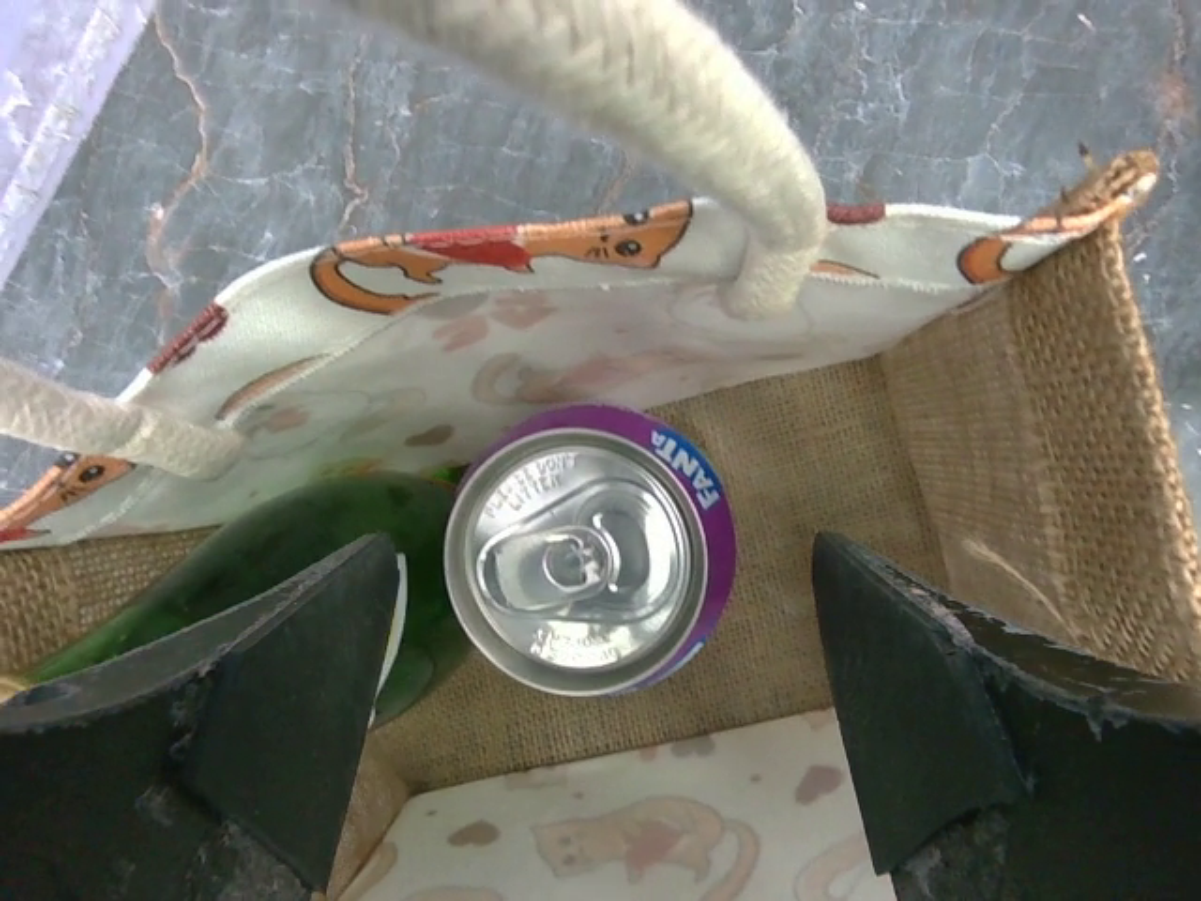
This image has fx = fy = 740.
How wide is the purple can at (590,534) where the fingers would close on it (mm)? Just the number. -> 61
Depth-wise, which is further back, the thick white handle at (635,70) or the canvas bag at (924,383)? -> canvas bag
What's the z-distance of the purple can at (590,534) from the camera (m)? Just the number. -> 0.148
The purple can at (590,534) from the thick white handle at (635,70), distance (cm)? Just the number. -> 11.2
